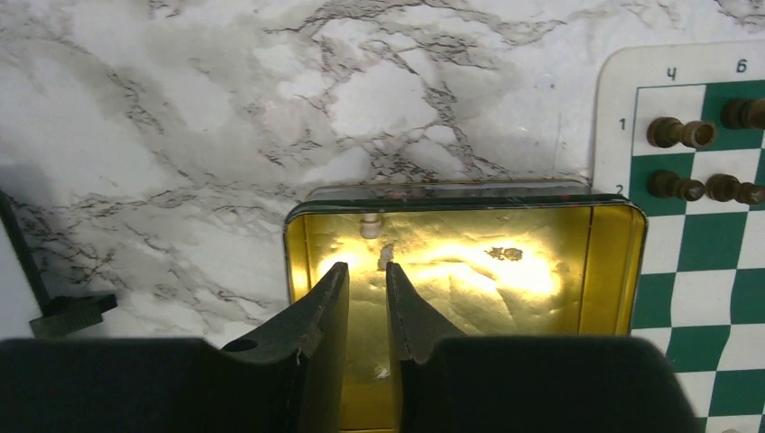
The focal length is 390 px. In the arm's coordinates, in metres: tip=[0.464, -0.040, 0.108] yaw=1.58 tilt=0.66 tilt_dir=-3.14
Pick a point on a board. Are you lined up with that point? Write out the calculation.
Board: at (699, 299)
Spot straight below the gripper: (371, 222)
Offset right in the image: about 0.208 m
Offset up in the image: about -0.051 m
Image right, in the arm's axes = (cos(yaw), sin(yaw)) = (cos(1.58), sin(1.58)) = (-0.009, 1.000)
Image up, in the arm's axes = (-sin(yaw), cos(yaw)) = (-1.000, -0.009)
Move = offset right * image right + offset up * image up = 0.208 * (-0.009, 1.000) + (-0.051) * (-1.000, -0.009) = (0.049, 0.208) m
Target = tip + move = (0.464, -0.040) + (0.049, 0.208) = (0.513, 0.168) m
Distance to move = sqrt(0.049^2 + 0.208^2) = 0.214 m
Lined up (within 0.02 m)? 0.214 >= 0.02, so no
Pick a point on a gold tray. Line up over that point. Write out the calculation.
Gold tray: at (516, 253)
Spot straight below the gripper: (371, 222)
Offset right in the image: about 0.088 m
Offset up in the image: about -0.019 m
Image right, in the arm's axes = (cos(yaw), sin(yaw)) = (cos(1.58), sin(1.58)) = (-0.009, 1.000)
Image up, in the arm's axes = (-sin(yaw), cos(yaw)) = (-1.000, -0.009)
Move = offset right * image right + offset up * image up = 0.088 * (-0.009, 1.000) + (-0.019) * (-1.000, -0.009) = (0.018, 0.088) m
Target = tip + move = (0.464, -0.040) + (0.018, 0.088) = (0.482, 0.048) m
Distance to move = sqrt(0.018^2 + 0.088^2) = 0.090 m
Already lined up (within 0.02 m)? 0.090 >= 0.02, so no
